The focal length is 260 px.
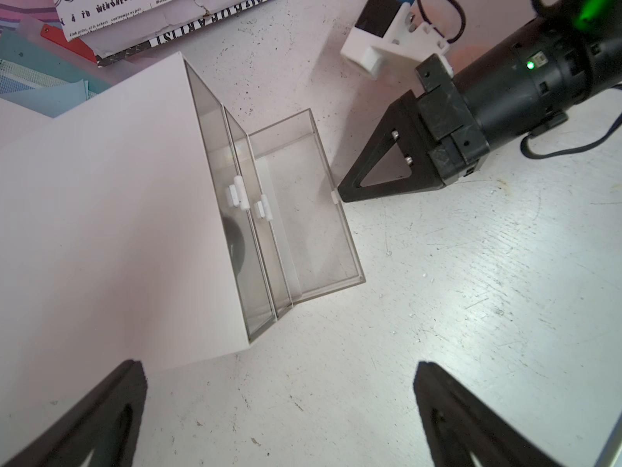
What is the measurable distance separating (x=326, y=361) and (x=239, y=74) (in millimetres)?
307

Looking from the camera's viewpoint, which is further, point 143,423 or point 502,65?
point 143,423

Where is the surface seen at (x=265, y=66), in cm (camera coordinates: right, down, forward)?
(-5.3, -17.9, 29.2)

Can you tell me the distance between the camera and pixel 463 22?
264 millimetres

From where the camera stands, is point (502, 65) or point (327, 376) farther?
point (327, 376)

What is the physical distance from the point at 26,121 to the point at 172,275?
261mm

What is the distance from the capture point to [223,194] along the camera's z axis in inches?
5.62

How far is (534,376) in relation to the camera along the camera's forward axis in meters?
0.233

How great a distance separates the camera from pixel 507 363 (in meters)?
0.236

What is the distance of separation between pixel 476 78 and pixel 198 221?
0.193 m

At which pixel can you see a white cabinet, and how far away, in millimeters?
(98, 222), 143 millimeters

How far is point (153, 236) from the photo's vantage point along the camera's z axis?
5.37 inches

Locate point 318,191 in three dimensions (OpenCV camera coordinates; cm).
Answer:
(0.7, -4.1, 27.1)

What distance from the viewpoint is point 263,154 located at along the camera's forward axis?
11.14 inches

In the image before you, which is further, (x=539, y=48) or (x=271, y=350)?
(x=271, y=350)

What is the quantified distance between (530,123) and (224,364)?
316 mm

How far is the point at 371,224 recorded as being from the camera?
26.1cm

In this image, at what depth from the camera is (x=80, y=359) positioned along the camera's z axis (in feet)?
0.453
